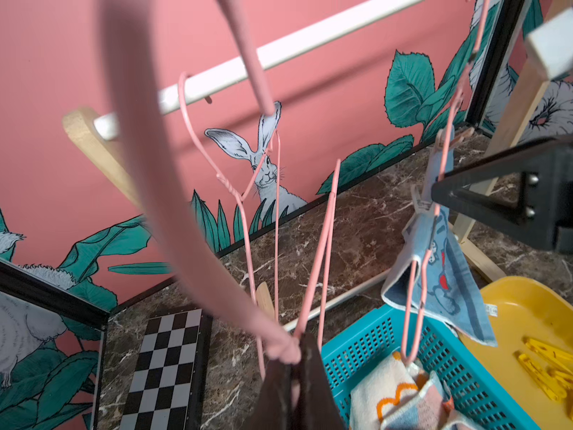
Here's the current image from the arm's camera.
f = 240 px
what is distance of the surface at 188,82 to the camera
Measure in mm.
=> 158 mm
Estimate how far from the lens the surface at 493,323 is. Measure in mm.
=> 405 mm
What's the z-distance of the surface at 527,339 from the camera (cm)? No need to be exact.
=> 38 cm
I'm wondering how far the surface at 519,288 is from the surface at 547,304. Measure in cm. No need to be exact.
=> 4 cm
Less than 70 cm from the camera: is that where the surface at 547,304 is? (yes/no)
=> yes
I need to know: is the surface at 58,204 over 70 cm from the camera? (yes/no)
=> no
